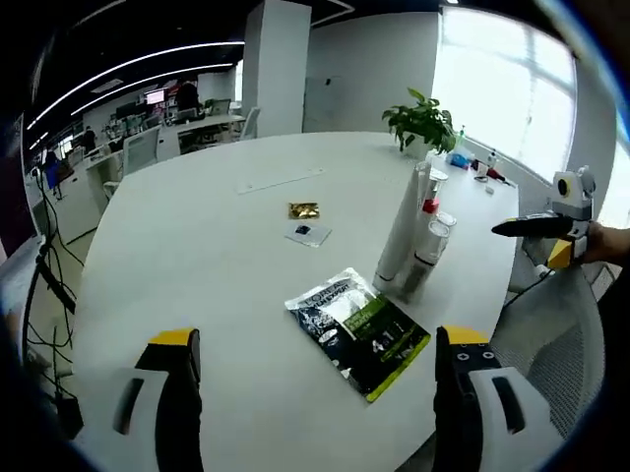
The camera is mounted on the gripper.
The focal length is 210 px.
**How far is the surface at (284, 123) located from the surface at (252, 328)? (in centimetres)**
308.9 centimetres

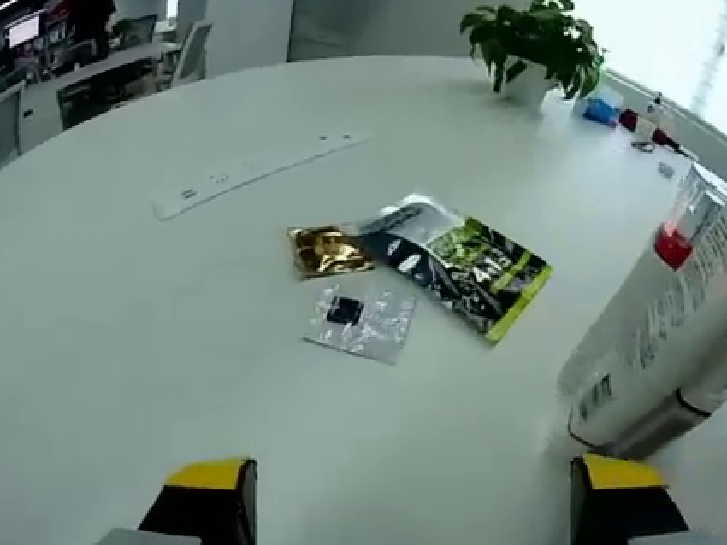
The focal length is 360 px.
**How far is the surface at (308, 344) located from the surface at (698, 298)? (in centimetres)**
21.3 centimetres

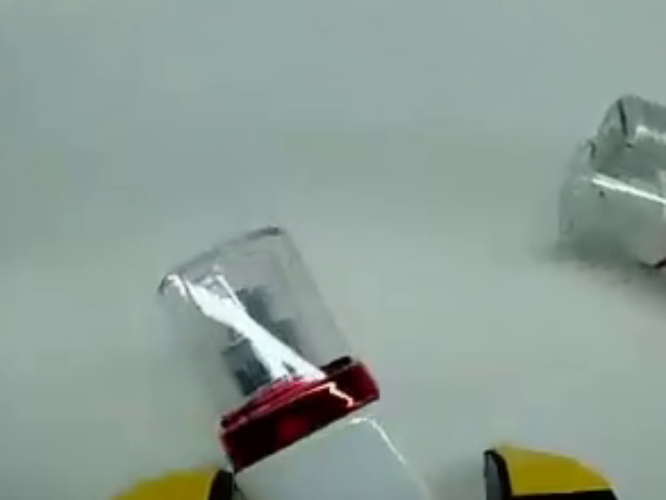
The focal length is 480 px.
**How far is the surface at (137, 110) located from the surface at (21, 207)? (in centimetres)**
6.4 centimetres

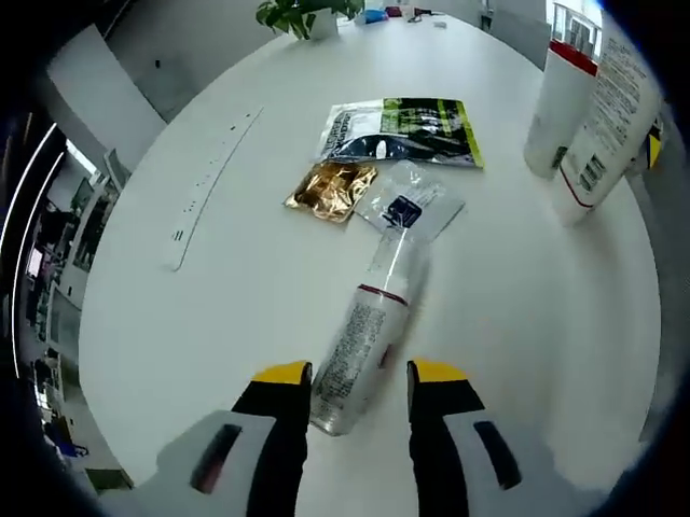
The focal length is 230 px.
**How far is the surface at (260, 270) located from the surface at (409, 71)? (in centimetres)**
35.9 centimetres

